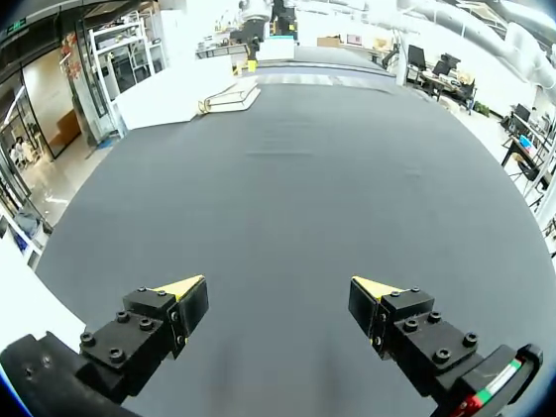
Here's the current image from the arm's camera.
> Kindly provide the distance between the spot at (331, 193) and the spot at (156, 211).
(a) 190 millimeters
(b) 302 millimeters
(b)
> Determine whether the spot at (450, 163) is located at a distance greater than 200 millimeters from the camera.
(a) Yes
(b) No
(a)
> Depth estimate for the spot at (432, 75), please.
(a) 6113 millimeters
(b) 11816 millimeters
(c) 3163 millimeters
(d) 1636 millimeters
(d)
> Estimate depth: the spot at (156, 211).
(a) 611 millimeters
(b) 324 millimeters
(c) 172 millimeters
(b)
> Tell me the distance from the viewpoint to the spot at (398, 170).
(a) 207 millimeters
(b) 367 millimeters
(b)
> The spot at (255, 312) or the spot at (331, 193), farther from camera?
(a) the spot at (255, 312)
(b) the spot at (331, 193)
(b)
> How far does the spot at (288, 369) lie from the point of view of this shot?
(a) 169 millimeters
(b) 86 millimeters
(a)
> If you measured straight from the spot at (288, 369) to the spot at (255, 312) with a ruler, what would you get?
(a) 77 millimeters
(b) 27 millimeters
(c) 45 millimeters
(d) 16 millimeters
(a)
